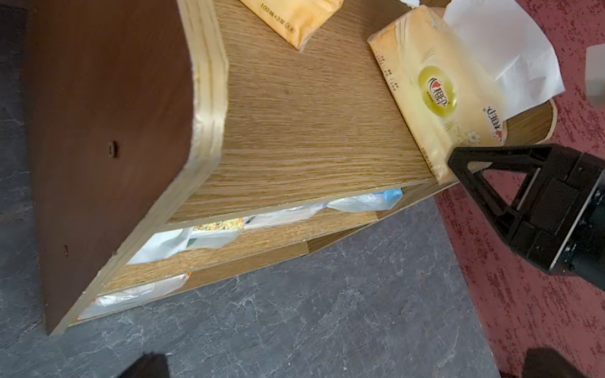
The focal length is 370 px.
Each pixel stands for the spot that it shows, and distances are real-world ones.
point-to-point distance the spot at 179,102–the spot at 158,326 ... 40 cm
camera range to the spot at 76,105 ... 22 cm
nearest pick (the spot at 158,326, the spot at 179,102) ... The spot at 179,102
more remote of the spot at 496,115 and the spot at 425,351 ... The spot at 425,351
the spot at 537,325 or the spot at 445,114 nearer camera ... The spot at 445,114
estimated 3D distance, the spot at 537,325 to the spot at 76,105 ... 86 cm
